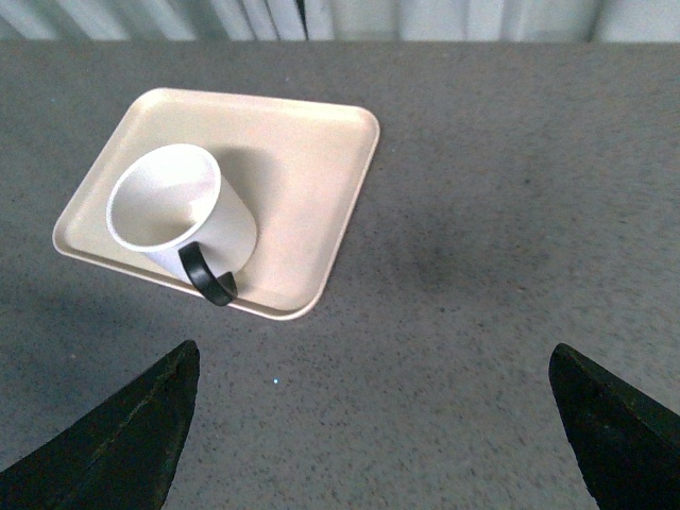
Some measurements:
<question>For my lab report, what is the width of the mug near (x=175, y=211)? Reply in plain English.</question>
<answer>The mug near (x=175, y=211) is roughly 11.9 cm across.</answer>
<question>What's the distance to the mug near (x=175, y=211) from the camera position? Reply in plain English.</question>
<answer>The estimated depth of the mug near (x=175, y=211) from the camera is 38.2 cm.</answer>
